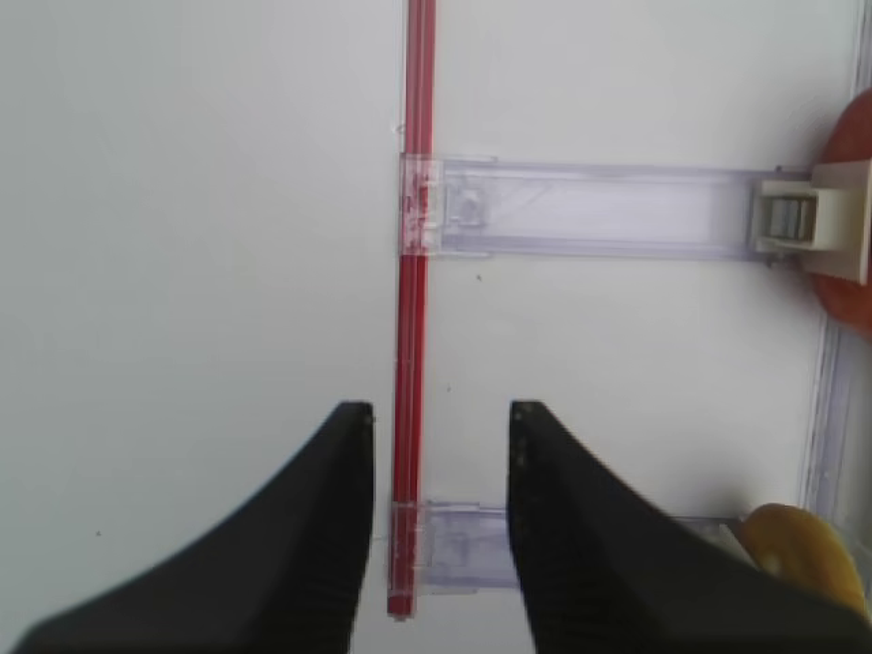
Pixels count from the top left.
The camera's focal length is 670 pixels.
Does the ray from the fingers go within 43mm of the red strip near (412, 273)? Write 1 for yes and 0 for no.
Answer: 1
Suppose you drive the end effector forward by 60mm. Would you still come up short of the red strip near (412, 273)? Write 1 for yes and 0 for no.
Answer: 1
